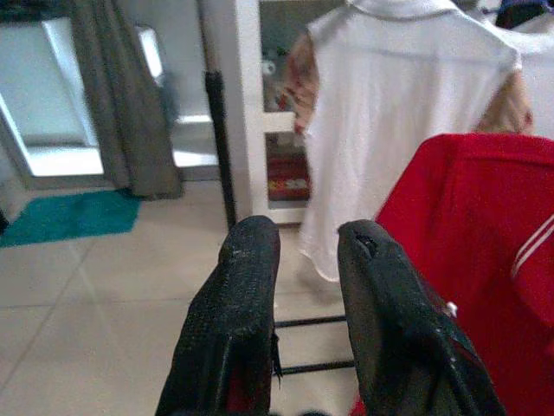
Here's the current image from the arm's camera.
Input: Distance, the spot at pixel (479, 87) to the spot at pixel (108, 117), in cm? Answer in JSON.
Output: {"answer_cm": 114.5}
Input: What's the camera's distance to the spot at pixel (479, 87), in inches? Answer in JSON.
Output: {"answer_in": 18.1}
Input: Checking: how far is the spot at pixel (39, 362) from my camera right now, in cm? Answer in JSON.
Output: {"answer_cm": 92.1}
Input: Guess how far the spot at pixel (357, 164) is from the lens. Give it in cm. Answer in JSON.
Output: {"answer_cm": 63.6}
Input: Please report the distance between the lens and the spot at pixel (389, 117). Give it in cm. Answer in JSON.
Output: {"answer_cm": 56.5}
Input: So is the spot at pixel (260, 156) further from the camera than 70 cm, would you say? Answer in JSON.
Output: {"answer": true}
